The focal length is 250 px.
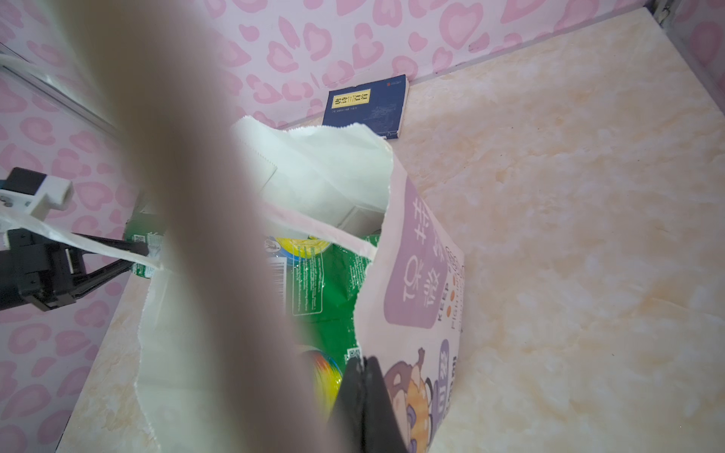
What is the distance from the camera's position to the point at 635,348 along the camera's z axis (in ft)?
0.82

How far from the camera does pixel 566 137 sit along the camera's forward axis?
1.178 feet

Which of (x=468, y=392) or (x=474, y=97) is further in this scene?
(x=474, y=97)

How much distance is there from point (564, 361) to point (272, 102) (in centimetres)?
69.9

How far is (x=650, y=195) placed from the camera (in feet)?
0.97

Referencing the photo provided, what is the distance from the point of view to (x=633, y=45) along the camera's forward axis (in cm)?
37.5

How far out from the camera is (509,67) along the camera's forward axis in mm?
446

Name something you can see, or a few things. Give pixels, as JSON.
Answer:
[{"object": "paper bag", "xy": [415, 282]}]

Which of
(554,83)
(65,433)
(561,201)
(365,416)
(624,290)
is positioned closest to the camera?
(365,416)

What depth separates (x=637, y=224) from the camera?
28.9cm

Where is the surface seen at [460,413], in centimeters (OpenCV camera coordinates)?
(11.2, 19.5, 28.4)

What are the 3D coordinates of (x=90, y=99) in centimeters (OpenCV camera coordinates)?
(-68.6, -30.4, 64.4)

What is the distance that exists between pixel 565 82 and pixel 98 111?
3.436ft

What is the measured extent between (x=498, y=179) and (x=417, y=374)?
333mm

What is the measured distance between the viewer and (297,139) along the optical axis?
0.16 m

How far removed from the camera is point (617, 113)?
34.6cm

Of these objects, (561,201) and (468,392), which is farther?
(561,201)

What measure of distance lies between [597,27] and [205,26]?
688mm
